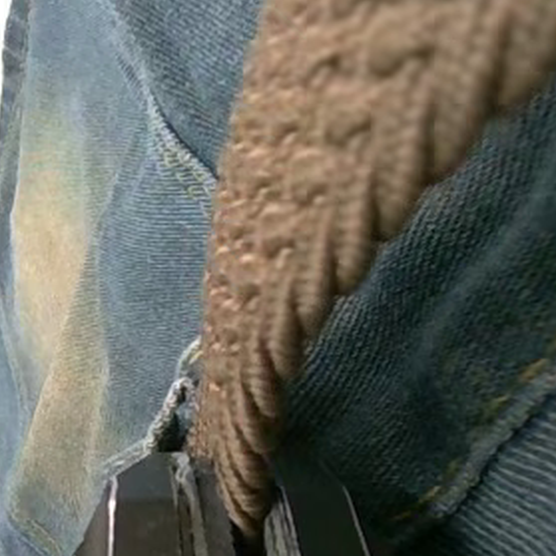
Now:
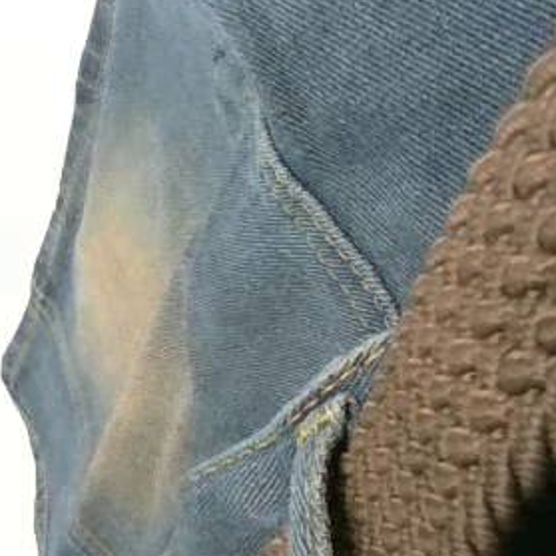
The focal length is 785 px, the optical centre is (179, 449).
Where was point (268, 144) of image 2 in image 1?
[155, 110]
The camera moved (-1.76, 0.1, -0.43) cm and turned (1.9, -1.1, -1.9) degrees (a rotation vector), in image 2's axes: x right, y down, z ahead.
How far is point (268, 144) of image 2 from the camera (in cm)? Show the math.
Match in image 1: (155, 110)
Lens distortion: small
Without the rotation = (155, 110) rotated by (-1.9, 1.1, 1.9) degrees = (181, 140)
Parallax in x = 181 - 268 = -87 px
Pixels from centre = 181 - 179 = 2 px
Depth = (focal length × move right - pixels from centre × move ahead) / parallax = (785 × (-1.76) - 2 × (-0.43)) / (-87) = (-1381.6 - (-0.86)) / (-87) = -1380.74 / (-87) = 15.9 cm
